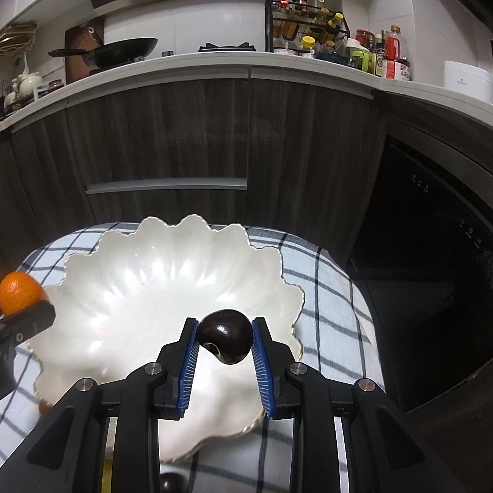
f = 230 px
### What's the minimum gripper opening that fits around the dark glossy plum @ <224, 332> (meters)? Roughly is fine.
0.03 meters

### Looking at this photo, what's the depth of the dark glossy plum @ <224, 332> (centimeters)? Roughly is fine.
10 centimeters

